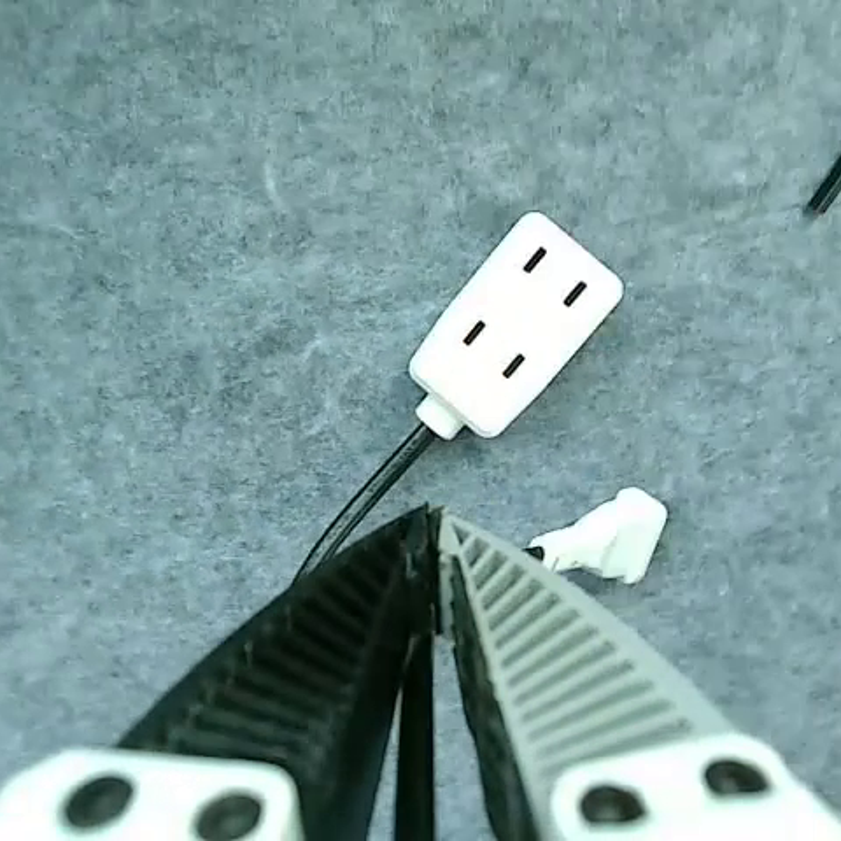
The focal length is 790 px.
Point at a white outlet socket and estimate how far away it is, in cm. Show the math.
Position in the image: (515, 325)
Edges: (429, 428), (580, 247)
Span in the image = sqrt((580 - 429)^2 + (428 - 247)^2) = 236 px
Actual span ≈ 5.8 cm
Depth = focal length * actual span / span in the image = 790 * 5.8 / 236 = 19.4 cm
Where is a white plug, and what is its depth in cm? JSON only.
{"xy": [608, 538], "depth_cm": 21.2}
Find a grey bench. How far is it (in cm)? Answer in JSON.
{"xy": [127, 263], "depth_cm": 19.8}
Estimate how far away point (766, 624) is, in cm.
23.3
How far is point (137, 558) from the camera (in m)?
0.216
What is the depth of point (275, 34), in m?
0.189
